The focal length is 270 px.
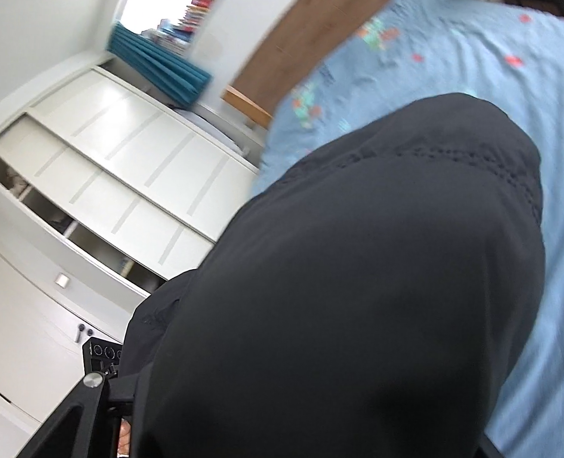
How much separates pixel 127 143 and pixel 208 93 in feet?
2.396

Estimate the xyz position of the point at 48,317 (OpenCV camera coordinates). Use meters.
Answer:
(-1.519, 0.566, 1.150)

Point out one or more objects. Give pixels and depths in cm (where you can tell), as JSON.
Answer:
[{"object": "light blue patterned sheet", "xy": [523, 95]}, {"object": "wooden headboard", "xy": [308, 26], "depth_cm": 119.4}, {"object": "white wardrobe", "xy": [114, 177], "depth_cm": 122.4}]

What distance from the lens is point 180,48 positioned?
1.445 metres

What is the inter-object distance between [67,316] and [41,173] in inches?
37.16

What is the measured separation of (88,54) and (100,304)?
1.960 metres

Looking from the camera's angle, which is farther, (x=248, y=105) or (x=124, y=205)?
(x=248, y=105)

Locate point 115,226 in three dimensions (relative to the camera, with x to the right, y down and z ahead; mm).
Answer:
(-835, -21, 1139)

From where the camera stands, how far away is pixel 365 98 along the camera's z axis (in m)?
0.773

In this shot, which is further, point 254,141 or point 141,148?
point 254,141

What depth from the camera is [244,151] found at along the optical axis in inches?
80.14

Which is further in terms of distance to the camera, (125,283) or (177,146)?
(177,146)

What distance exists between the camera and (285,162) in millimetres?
1153

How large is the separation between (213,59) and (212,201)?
1011mm

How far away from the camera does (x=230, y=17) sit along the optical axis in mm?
1251

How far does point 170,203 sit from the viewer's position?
1377mm

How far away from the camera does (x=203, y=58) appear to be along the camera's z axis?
4.963ft

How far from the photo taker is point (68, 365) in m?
1.113
